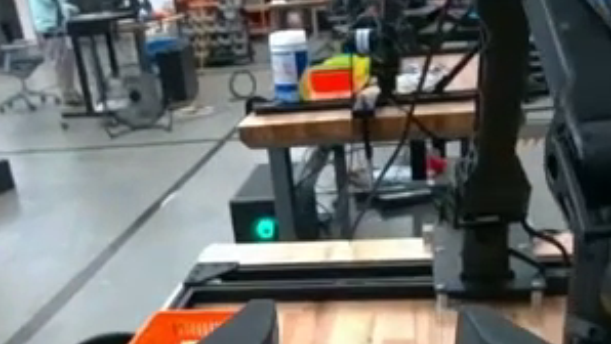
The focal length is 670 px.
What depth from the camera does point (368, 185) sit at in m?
3.004

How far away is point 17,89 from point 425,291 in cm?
648.9

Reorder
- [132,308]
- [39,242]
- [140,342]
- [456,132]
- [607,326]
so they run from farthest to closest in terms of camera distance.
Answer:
[39,242]
[132,308]
[456,132]
[140,342]
[607,326]

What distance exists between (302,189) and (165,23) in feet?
14.038

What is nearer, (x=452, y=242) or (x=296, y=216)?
(x=452, y=242)

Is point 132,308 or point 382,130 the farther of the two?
point 132,308

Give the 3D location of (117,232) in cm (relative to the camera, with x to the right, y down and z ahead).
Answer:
(-98.9, 32.3, 351.2)

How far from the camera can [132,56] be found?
20.020ft

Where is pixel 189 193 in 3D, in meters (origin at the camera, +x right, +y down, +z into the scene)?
(-0.688, 0.134, 3.976)

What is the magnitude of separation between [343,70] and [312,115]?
0.275 meters

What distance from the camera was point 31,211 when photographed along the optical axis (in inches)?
157.94

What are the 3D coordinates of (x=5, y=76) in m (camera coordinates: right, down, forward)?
(-2.813, -0.883, 6.354)

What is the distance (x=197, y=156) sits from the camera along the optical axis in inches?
187.41

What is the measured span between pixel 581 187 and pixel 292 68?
165.1cm

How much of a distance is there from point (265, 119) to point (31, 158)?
12.741ft

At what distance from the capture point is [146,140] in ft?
17.681

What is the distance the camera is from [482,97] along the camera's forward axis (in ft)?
2.157

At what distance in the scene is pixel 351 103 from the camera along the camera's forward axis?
189.3 cm

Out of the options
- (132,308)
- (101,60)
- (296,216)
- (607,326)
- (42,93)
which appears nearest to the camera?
(607,326)

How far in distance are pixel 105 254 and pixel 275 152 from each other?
1707 millimetres

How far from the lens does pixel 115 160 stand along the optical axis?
488.3 centimetres

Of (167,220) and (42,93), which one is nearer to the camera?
(167,220)

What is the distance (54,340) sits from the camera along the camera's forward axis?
249.5 cm
